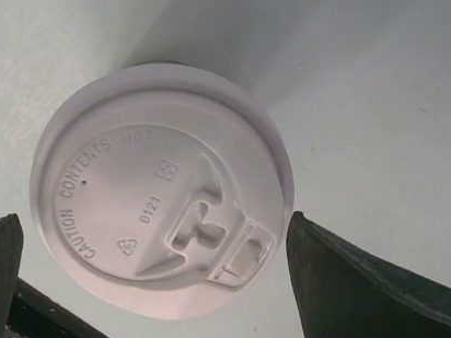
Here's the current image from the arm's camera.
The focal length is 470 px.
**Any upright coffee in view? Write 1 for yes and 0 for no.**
1

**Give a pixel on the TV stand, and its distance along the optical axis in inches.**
TV stand not found

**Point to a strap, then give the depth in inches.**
strap not visible

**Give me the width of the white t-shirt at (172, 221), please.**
no white t-shirt in view

